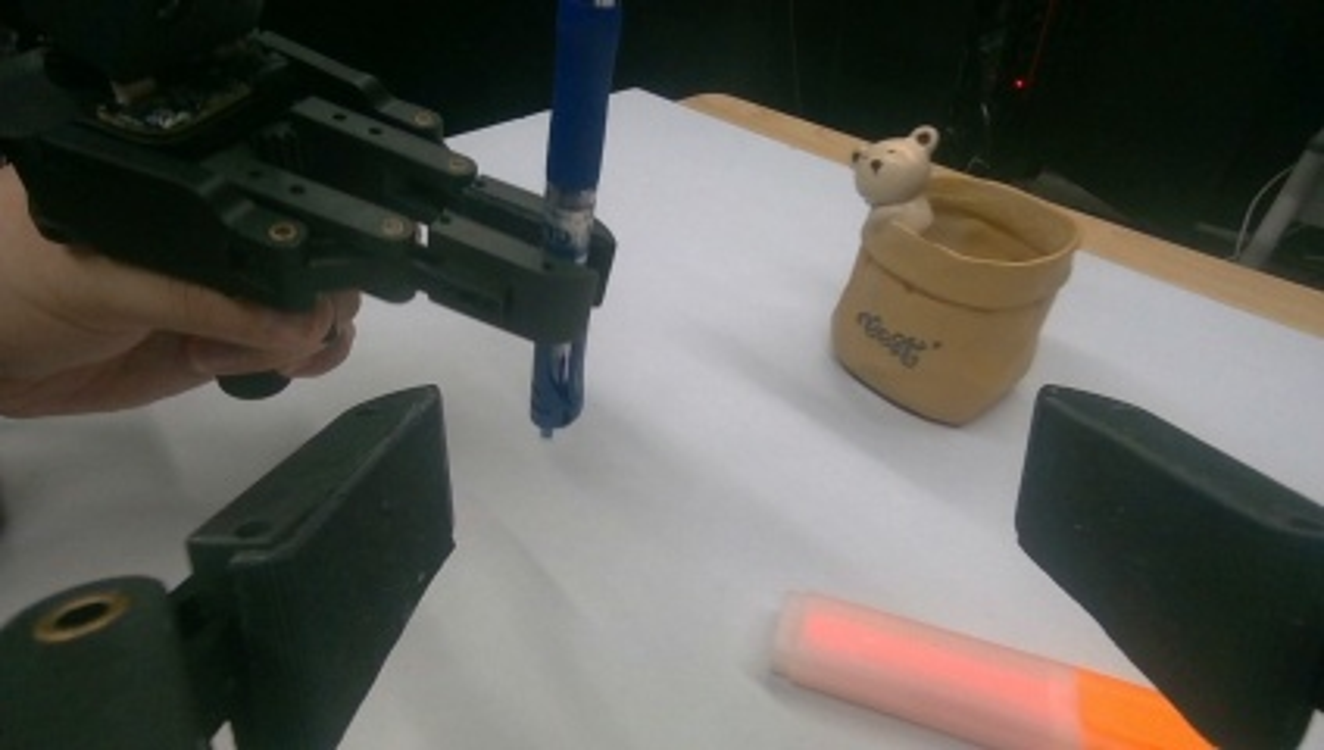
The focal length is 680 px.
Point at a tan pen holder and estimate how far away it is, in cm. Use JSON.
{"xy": [941, 314], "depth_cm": 25.1}
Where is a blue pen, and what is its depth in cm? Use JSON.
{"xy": [576, 92], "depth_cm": 13.5}
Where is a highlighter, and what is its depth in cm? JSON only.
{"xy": [1000, 695], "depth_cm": 17.8}
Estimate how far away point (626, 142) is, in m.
0.533
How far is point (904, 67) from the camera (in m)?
1.543
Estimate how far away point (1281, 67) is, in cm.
129.9
